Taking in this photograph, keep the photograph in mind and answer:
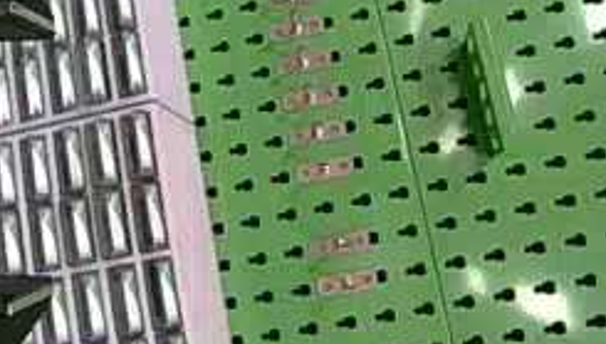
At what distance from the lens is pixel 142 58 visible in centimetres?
59.2

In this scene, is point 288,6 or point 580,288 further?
point 288,6

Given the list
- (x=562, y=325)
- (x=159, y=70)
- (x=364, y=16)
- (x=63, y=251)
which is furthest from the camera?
(x=364, y=16)

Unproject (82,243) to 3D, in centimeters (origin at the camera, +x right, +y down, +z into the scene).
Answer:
(-24.1, 7.8, 57.4)

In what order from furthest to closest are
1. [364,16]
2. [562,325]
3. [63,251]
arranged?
[364,16] → [562,325] → [63,251]

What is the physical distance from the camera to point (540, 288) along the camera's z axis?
27.26 inches

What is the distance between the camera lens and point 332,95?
28.52 inches

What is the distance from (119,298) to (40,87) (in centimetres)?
25.8

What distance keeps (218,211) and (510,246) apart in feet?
1.242

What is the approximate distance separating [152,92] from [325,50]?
0.841ft

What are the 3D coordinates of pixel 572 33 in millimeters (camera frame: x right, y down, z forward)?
(349, -181, 701)

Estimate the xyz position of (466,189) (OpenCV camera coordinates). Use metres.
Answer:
(0.208, 0.022, 0.694)

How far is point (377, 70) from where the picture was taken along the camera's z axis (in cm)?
72.2

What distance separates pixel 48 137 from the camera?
1.944 ft

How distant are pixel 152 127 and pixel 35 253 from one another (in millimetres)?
190

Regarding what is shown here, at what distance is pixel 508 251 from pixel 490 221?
1.68 inches

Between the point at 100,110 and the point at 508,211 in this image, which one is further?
the point at 508,211

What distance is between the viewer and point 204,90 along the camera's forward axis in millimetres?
744

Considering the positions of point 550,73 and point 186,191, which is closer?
point 186,191

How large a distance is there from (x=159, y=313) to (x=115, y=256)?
78mm

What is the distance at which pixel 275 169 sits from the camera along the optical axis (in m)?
0.722

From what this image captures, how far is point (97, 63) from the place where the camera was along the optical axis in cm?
58.7

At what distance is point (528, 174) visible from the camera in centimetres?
68.8
